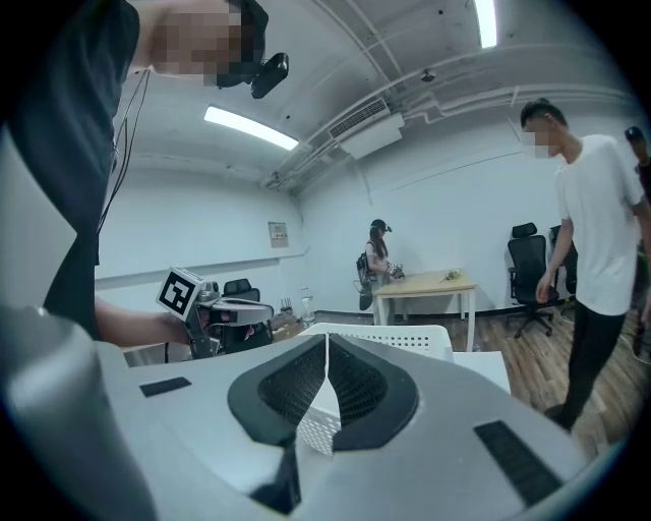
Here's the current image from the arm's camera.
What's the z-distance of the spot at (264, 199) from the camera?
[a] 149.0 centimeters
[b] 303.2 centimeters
b
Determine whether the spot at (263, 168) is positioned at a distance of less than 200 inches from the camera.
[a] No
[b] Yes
b
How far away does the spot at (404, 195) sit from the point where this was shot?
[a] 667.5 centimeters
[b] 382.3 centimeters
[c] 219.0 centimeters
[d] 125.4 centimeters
c
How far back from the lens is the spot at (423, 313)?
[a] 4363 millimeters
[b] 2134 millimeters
b
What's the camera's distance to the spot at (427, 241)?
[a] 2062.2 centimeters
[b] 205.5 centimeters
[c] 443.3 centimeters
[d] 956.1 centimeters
b
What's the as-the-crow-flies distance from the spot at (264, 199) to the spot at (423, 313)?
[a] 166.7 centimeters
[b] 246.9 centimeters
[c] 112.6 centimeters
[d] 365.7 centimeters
d
